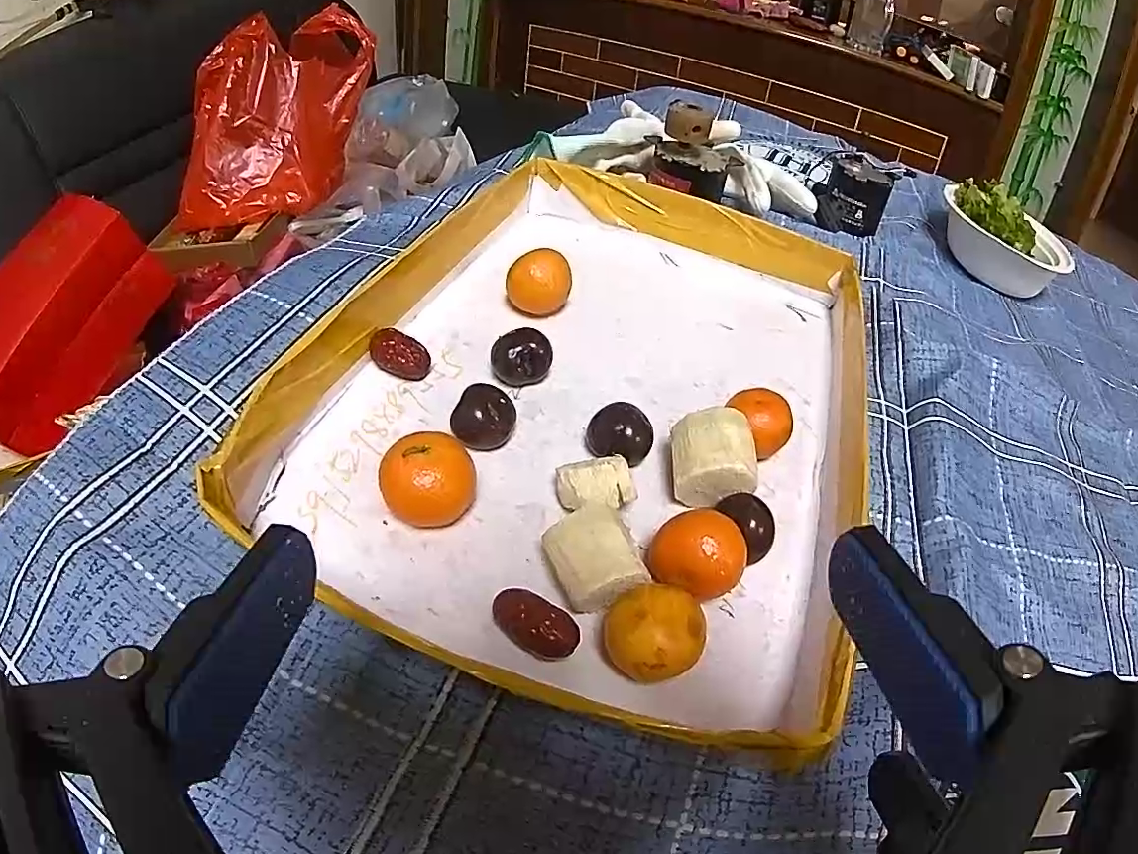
Q1. For my lab report, what is the width of the orange citrus fruit @ [425, 473]?
A1. 0.036 m

Q2. Please report the distance between the lens and the orange citrus fruit @ [425, 473].
A2. 0.211 m

Q3. closer one? the red plastic bag @ [277, 111] / the small dark round fruit @ [618, 428]
A3. The small dark round fruit

Q4. how far is it the small dark round fruit @ [618, 428] to the orange citrus fruit @ [425, 473]
A4. 0.083 m

